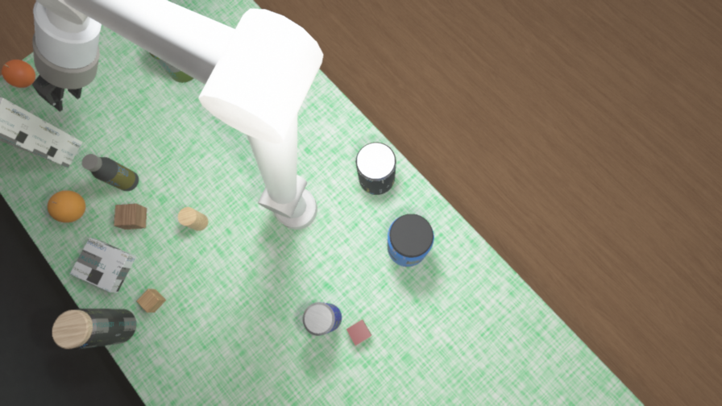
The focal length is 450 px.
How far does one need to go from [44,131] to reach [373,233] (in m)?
0.667

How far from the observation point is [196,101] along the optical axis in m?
0.975

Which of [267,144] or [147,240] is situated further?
[147,240]

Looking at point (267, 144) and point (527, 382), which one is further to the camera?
point (527, 382)

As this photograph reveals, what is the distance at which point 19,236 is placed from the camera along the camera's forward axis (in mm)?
1063

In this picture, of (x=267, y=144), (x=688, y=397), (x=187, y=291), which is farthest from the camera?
(x=688, y=397)

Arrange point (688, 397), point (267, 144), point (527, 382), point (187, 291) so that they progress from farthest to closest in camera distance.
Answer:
point (688, 397) > point (187, 291) > point (527, 382) > point (267, 144)

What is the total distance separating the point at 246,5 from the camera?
40.37 inches

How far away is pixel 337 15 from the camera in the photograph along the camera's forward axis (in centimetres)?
185.0

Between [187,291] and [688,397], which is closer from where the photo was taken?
[187,291]

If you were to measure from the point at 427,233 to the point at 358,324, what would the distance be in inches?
8.76

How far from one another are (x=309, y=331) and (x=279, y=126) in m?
0.497

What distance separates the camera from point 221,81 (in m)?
0.285

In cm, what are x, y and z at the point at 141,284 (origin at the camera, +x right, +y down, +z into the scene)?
(-43.5, 16.2, 88.8)

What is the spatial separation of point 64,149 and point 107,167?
0.168m

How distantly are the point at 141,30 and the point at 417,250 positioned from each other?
1.637ft

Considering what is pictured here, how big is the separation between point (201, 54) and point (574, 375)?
0.814m

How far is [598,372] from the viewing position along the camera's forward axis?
80.8 centimetres

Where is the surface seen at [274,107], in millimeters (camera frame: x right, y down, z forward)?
(-56, -62, 291)

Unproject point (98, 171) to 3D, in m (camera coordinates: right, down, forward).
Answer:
(-0.487, -0.058, 0.832)

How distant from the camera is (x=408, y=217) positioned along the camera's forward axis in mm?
740

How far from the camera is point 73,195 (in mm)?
891

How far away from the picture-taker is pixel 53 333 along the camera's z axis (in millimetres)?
726
